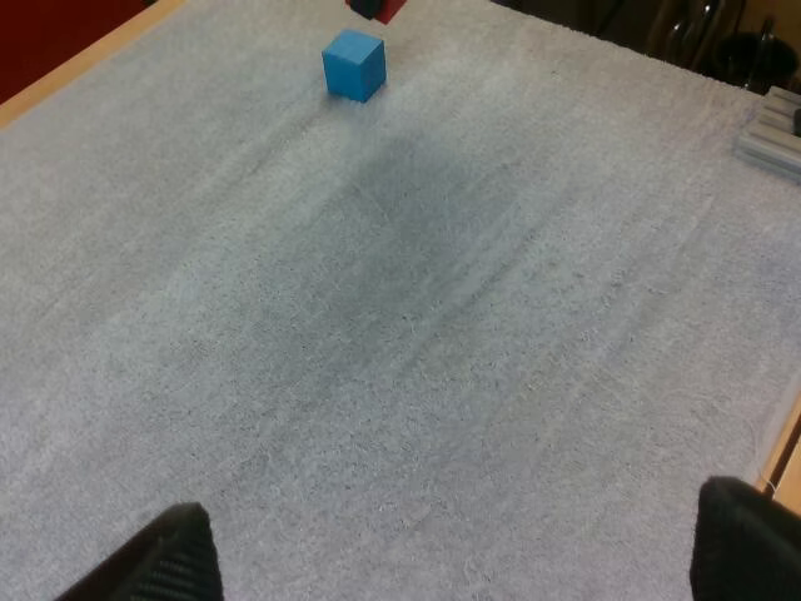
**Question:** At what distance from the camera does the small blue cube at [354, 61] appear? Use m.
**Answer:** approximately 0.657 m

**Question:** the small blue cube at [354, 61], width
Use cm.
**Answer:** approximately 5.9 cm

